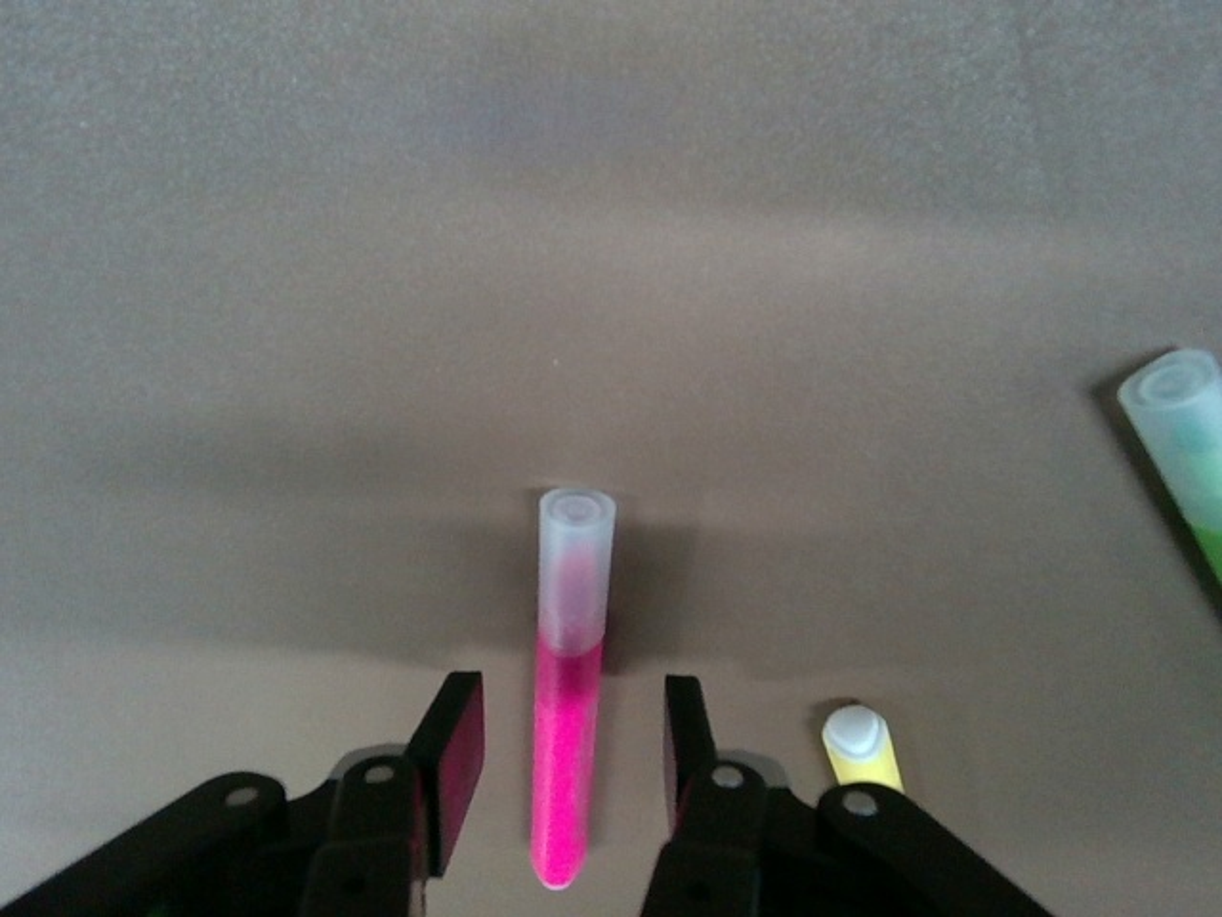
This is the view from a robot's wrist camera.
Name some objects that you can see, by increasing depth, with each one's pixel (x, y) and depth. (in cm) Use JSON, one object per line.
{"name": "green highlighter", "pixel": [1173, 404], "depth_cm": 13.3}
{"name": "pink highlighter", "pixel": [575, 524], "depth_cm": 15.3}
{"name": "yellow highlighter", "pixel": [858, 744], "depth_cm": 18.0}

